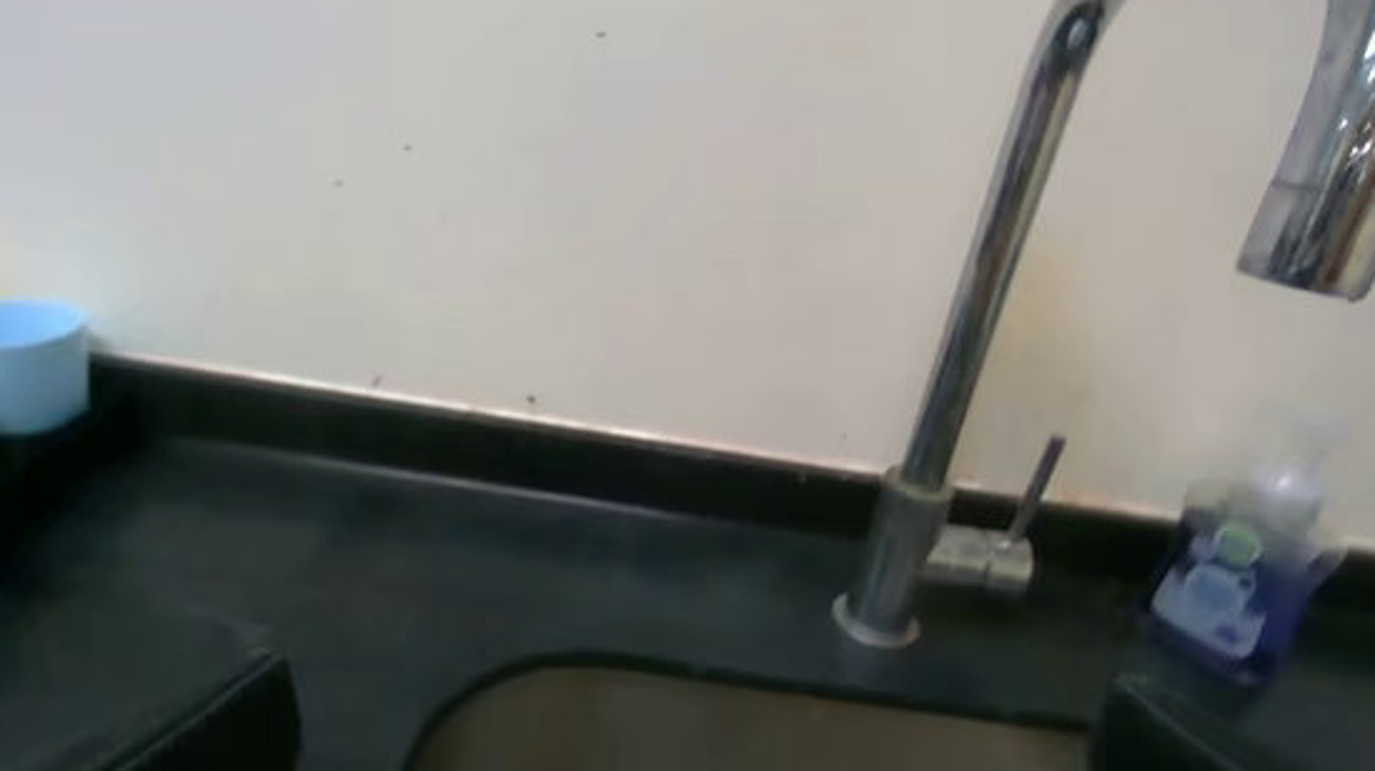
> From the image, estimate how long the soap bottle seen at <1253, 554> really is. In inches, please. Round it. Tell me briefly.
6 inches.
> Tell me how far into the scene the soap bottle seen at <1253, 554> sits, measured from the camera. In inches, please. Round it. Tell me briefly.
Close to 18 inches.
